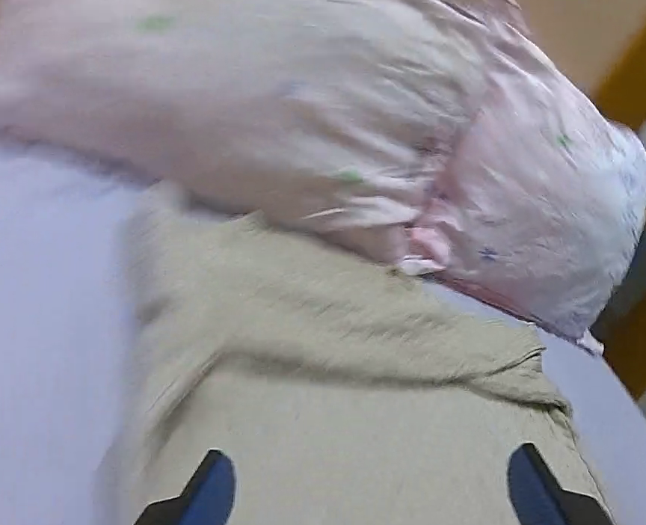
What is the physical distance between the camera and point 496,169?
0.559 m

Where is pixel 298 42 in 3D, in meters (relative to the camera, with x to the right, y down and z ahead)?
(-0.027, -0.210, 0.403)

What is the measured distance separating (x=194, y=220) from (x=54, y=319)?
19.8 cm

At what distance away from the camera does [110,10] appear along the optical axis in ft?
1.072

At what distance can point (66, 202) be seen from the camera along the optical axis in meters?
0.335

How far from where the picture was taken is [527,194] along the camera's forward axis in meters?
0.566

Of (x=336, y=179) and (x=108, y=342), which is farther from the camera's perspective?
(x=336, y=179)

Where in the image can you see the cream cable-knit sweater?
[374, 446]

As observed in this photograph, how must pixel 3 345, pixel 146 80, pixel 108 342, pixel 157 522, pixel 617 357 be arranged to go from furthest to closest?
1. pixel 617 357
2. pixel 146 80
3. pixel 108 342
4. pixel 3 345
5. pixel 157 522

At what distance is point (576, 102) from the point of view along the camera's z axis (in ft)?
1.880

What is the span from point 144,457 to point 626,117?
897 mm

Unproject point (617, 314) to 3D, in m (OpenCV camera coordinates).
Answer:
(1.302, 0.192, 1.740)

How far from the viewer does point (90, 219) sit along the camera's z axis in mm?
334

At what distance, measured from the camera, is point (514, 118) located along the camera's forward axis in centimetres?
55.3

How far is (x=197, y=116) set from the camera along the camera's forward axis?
1.274ft

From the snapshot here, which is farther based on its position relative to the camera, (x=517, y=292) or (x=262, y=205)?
(x=517, y=292)

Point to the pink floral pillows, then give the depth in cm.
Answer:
(263, 96), 40.7 cm

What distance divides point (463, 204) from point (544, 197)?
0.391 feet

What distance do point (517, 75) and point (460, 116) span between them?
11.8 cm
